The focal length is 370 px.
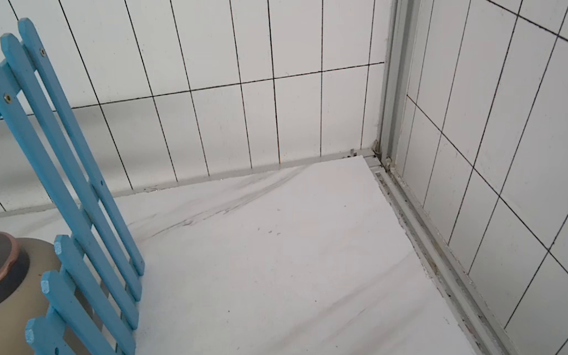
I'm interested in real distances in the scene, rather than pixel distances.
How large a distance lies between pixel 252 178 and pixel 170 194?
0.136 m

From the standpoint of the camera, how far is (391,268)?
46.6 centimetres

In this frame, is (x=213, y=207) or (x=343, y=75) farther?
(x=343, y=75)

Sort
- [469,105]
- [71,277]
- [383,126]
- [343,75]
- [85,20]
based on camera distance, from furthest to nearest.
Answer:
[383,126] > [343,75] > [85,20] > [469,105] > [71,277]

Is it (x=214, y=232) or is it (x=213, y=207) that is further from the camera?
(x=213, y=207)

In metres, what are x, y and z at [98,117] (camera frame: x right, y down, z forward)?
(-0.284, -0.084, 0.584)

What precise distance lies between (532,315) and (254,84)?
46.7 cm

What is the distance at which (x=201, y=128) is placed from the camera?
0.626 m

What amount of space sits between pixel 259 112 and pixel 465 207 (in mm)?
341

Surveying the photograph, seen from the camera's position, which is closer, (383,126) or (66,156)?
(66,156)

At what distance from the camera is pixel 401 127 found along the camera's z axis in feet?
2.146

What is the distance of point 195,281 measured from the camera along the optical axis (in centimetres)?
47.1

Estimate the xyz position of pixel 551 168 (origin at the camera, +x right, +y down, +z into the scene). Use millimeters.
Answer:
(251, -6, 349)

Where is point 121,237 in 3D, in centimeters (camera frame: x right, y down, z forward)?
(-19.7, 6.9, 44.9)

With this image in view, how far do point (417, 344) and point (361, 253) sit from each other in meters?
0.132

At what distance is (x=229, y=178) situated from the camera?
629 millimetres

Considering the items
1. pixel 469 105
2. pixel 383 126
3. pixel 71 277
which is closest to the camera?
pixel 71 277

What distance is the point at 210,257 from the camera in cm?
50.0

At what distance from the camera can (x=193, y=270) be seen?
0.484 m

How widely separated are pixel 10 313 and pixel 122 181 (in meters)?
0.382

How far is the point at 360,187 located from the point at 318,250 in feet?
0.466

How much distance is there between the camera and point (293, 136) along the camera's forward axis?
0.664 metres

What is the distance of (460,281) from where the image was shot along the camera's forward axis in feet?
1.649
